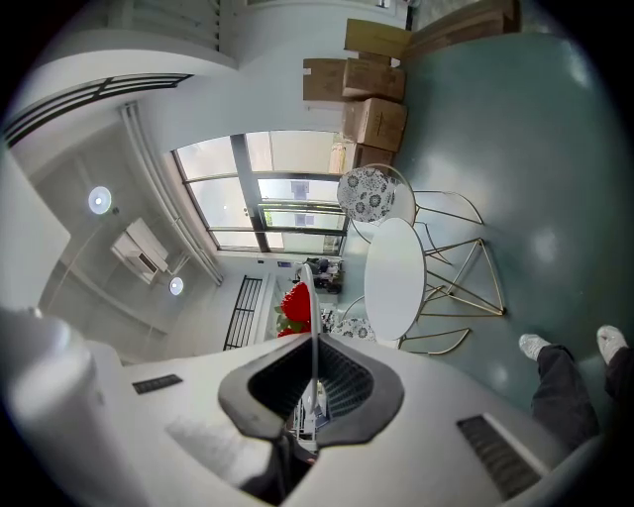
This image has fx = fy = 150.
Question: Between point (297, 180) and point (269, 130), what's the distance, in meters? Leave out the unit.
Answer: 1.19

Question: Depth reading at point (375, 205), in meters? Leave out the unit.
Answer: 0.97

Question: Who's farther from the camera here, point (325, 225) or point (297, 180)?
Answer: point (325, 225)

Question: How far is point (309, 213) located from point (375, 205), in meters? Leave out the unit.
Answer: 2.89

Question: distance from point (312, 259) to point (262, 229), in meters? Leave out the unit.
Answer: 1.67

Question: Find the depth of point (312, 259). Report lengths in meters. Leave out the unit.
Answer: 4.13

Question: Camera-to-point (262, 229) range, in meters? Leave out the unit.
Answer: 4.04

